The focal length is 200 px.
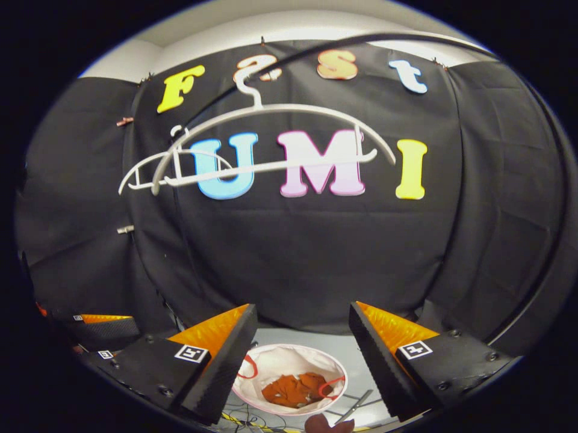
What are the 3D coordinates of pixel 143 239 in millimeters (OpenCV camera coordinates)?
(-818, 134, 851)

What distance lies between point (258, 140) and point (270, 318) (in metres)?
1.09

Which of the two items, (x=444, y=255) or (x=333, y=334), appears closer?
(x=444, y=255)

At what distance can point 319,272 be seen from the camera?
865 mm

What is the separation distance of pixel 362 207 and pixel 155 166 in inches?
40.41

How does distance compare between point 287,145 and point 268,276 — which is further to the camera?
point 268,276

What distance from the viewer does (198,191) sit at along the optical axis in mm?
807

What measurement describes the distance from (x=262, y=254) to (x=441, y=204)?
3.025 ft

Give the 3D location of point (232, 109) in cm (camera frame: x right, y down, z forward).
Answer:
(-26.0, -54.2, 71.1)

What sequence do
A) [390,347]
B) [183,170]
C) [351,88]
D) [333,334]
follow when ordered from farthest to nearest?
[333,334], [183,170], [351,88], [390,347]

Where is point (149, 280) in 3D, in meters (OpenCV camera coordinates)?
(-0.869, 0.436, 0.901)

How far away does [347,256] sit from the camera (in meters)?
0.83

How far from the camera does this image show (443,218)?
0.76 metres

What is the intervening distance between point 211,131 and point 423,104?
40.78 inches

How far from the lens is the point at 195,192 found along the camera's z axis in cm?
81.0

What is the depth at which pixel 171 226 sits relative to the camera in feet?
2.88

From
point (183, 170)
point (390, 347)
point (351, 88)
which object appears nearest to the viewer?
point (390, 347)

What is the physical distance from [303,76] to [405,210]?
84.1 centimetres

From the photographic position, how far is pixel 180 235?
0.90m

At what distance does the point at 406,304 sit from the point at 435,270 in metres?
0.31

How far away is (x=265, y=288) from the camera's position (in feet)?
3.03

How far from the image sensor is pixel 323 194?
30.07 inches

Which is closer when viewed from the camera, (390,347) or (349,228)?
(390,347)
